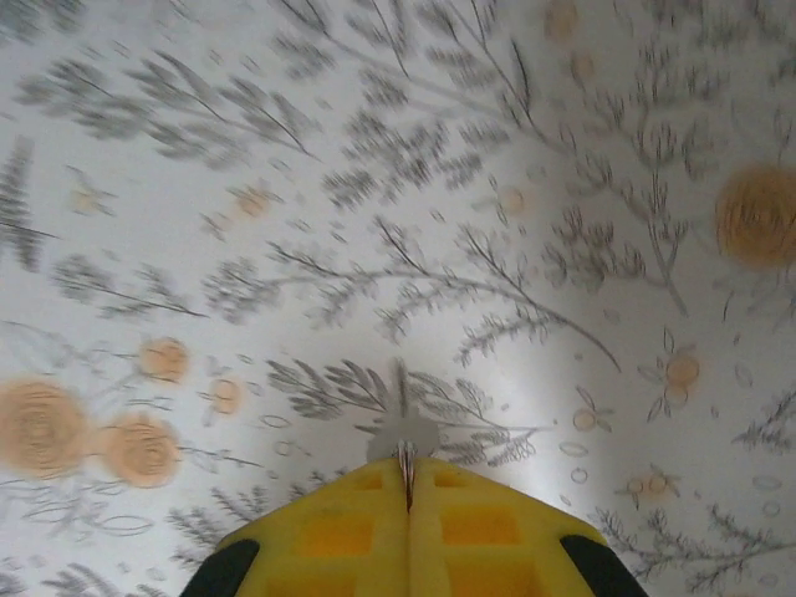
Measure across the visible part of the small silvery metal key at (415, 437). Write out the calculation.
True size ≈ 2.3 cm
Edges: (382, 427), (438, 445)
Apparent size = √((438 - 382)² + (445 - 427)²) = 59 px
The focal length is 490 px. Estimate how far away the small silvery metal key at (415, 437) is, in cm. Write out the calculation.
Depth = focal length × true size / apparent size = 490 × 2.3 / 59 = 19.1 cm
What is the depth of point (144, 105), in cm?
17.7
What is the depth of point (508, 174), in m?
0.180
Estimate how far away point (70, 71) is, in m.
0.176
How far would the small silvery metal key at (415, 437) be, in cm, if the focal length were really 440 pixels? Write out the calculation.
Depth = focal length × true size / apparent size = 440 × 2.3 / 59 = 17.2 cm
